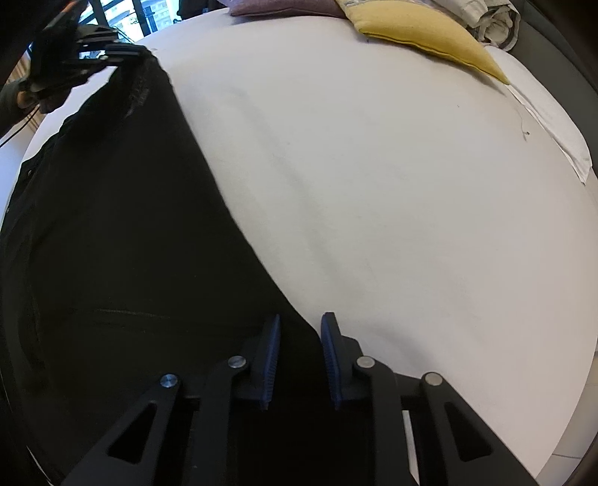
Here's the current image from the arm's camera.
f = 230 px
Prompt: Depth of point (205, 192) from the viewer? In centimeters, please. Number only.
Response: 15.6

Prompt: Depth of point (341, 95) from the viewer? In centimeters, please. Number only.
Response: 20.6

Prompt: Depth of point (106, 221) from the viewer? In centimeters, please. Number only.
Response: 14.2

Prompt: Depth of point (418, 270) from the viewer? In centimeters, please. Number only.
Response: 14.0

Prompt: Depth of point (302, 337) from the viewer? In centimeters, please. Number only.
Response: 12.8

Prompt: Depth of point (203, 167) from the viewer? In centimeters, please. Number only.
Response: 16.4

